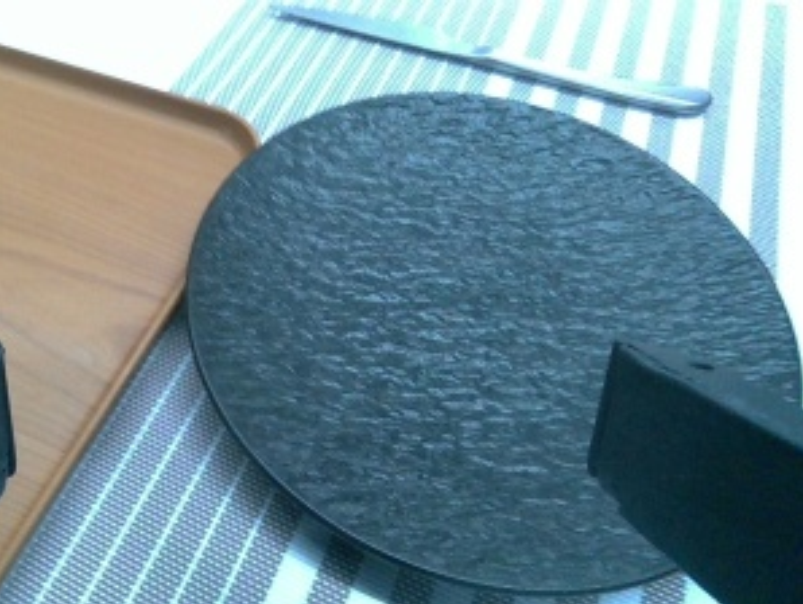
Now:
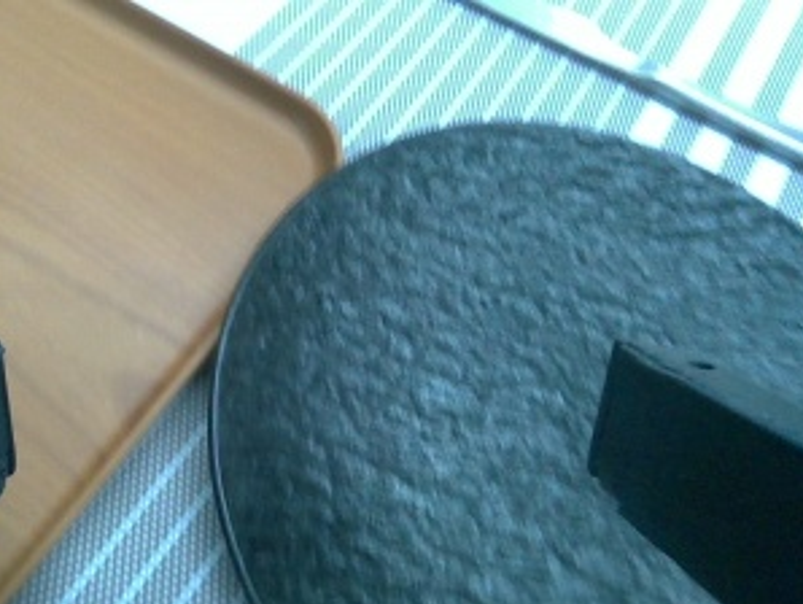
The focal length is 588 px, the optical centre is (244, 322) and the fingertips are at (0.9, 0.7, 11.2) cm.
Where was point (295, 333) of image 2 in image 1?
[245, 268]
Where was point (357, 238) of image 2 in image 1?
[280, 196]
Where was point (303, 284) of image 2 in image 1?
[245, 232]
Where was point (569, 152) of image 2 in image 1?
[430, 111]
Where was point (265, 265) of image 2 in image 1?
[213, 223]
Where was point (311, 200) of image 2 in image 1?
[239, 173]
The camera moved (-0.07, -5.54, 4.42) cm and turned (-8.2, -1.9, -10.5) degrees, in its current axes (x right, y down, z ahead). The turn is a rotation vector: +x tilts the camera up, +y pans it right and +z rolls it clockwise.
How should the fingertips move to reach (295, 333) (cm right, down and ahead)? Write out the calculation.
Same point in image 1: (245, 268)
Lens distortion: small
Corrected for the turn = (245, 268) rotated by (8.2, 1.9, 10.5) degrees = (283, 185)
Parallax in y = 185 - 333 = -148 px
Pixels from centre = 185 - 322 = -137 px
Depth = (focal length * move down - pixels from centre * move ahead) / parallax = (588 * (-5.54) - (-137) * 4.42) / (-148) = (-3257.52 - (-605.54)) / (-148) = -2651.98 / (-148) = 17.9 cm
Right of the camera = (x - centre x) * depth / focal length = (295 - 244) * 17.9 / 588 = 1.6 cm
Down from the camera = (y - centre y) * depth / focal length = (333 - 322) * 17.9 / 588 = 0.3 cm
Offset = (right, down, depth) - fingertips = (1.6, 0.3, 17.9) - (0.9, 0.7, 11.2) = (0.7, -0.4, 6.7) cm
Between the fingers? no
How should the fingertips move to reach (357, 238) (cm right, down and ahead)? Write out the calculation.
Same point in image 1: (280, 196)
Lens distortion: small
Corrected for the turn = (280, 196) rotated by (8.2, 1.9, 10.5) degrees = (333, 116)
Parallax in y = 116 - 238 = -122 px
Pixels from centre = 116 - 322 = -206 px
Depth = (focal length * move down - pixels from centre * move ahead) / parallax = (588 * (-5.54) - (-206) * 4.42) / (-122) = (-3257.52 - (-910.52)) / (-122) = -2347 / (-122) = 19.2 cm
Right of the camera = (x - centre x) * depth / focal length = (357 - 244) * 19.2 / 588 = 3.7 cm
Down from the camera = (y - centre y) * depth / focal length = (238 - 322) * 19.2 / 588 = -2.7 cm
Offset = (right, down, depth) - fingertips = (3.7, -2.7, 19.2) - (0.9, 0.7, 11.2) = (2.8, -3.4, 8.0) cm
Between the fingers? no
